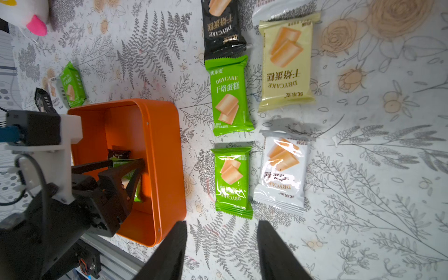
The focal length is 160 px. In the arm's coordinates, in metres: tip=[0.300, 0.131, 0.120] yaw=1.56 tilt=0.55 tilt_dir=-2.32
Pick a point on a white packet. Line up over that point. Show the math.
White packet: pixel (279, 189)
Where the gripper would land: (258, 176)
Offset right in the picture ≈ 0.024 m
Offset up in the picture ≈ -0.007 m
Picture right, in the arm's axes = (cos(yaw), sin(yaw)) = (cos(1.56), sin(1.56)) = (0.011, 1.000)
Picture up, in the arm's axes = (-sin(yaw), cos(yaw)) = (-1.000, 0.011)
Move = offset right · picture right + offset up · picture up = 0.024 · (0.011, 1.000) + (-0.007) · (-1.000, 0.011) = (0.007, 0.024) m
Goal = tip + move = (0.300, 0.131) + (0.007, 0.024) = (0.307, 0.155) m
Length of the move = √(0.007² + 0.024²) = 0.025 m
Lined up before moving (within 0.02 m)? 0.025 ≥ 0.02, so no
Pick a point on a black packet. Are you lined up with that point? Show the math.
Black packet: pixel (224, 42)
Where the gripper would land: (258, 176)
Offset right in the picture ≈ -0.038 m
Offset up in the picture ≈ 0.141 m
Picture right, in the arm's axes = (cos(yaw), sin(yaw)) = (cos(1.56), sin(1.56)) = (0.011, 1.000)
Picture up, in the arm's axes = (-sin(yaw), cos(yaw)) = (-1.000, 0.011)
Move = offset right · picture right + offset up · picture up = -0.038 · (0.011, 1.000) + 0.141 · (-1.000, 0.011) = (-0.141, -0.036) m
Goal = tip + move = (0.300, 0.131) + (-0.141, -0.036) = (0.159, 0.095) m
Length of the move = √((-0.141)² + (-0.036)²) = 0.146 m
Lined up (within 0.02 m)? 0.146 ≥ 0.02, so no
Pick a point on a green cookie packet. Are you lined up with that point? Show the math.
Green cookie packet: pixel (70, 78)
Where the gripper would land: (258, 176)
Offset right in the picture ≈ -0.377 m
Offset up in the picture ≈ 0.140 m
Picture right, in the arm's axes = (cos(yaw), sin(yaw)) = (cos(1.56), sin(1.56)) = (0.011, 1.000)
Picture up, in the arm's axes = (-sin(yaw), cos(yaw)) = (-1.000, 0.011)
Move = offset right · picture right + offset up · picture up = -0.377 · (0.011, 1.000) + 0.140 · (-1.000, 0.011) = (-0.144, -0.375) m
Goal = tip + move = (0.300, 0.131) + (-0.144, -0.375) = (0.156, -0.244) m
Length of the move = √((-0.144)² + (-0.375)²) = 0.402 m
Lined up (within 0.02 m)? 0.402 ≥ 0.02, so no
